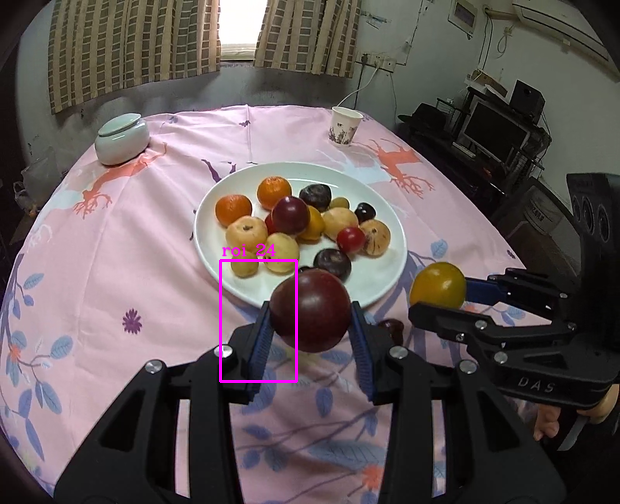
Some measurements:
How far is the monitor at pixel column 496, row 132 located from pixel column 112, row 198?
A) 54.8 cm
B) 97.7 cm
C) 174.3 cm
C)
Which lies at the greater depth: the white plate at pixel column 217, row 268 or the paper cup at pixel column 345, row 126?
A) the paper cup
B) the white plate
A)
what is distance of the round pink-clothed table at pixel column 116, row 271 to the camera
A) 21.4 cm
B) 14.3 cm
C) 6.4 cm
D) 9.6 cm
A)
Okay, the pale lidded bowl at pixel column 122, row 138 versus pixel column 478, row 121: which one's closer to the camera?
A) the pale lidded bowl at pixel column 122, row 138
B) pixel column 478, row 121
A)
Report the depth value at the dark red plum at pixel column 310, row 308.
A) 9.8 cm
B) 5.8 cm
A)
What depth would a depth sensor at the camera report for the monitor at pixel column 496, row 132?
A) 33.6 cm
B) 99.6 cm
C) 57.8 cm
B)
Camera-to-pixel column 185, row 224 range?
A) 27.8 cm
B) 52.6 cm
A)
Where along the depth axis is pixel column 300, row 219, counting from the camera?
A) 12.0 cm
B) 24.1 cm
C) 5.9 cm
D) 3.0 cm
B)
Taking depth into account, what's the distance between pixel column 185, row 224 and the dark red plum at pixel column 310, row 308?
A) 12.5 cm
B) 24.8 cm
B)
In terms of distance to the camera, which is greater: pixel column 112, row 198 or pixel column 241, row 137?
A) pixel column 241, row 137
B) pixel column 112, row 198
A)
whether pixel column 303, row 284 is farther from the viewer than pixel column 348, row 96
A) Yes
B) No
B)
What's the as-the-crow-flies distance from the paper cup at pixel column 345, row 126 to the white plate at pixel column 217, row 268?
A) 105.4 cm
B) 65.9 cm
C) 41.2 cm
C)
